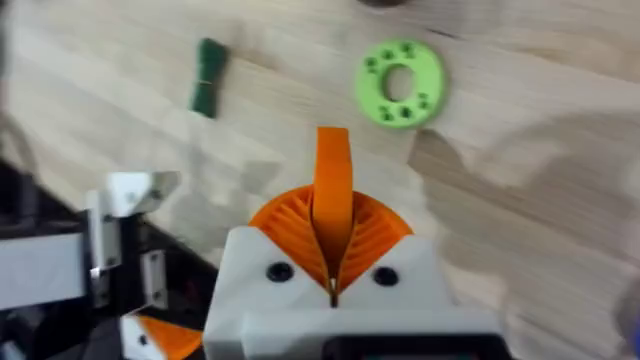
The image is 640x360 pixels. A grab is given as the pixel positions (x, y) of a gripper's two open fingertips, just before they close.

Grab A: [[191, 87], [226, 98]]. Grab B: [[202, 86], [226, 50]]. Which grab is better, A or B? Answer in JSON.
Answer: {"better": "A", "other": "finger_hits_object"}

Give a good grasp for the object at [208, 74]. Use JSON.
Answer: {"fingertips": [[195, 71], [230, 79]]}

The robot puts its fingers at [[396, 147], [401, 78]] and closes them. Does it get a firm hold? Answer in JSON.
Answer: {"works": true}

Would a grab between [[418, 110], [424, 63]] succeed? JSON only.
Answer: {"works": false, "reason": "too_narrow"}

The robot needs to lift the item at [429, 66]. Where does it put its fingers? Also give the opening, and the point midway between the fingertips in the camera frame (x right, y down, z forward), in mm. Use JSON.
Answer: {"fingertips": [[374, 131], [400, 88]], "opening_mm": 50, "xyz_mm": [65, -67, 381]}

